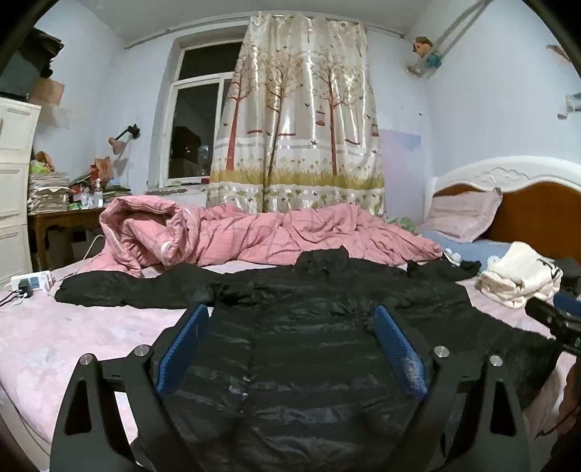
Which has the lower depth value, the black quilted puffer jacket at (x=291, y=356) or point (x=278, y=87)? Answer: the black quilted puffer jacket at (x=291, y=356)
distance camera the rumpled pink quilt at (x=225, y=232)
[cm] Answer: around 78.3cm
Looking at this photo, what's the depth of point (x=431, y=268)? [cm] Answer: around 56.6cm
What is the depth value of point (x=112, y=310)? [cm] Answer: around 34.3cm
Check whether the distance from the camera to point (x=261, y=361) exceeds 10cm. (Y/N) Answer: Y
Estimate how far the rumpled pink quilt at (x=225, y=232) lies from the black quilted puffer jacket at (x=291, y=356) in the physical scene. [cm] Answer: around 59.7cm
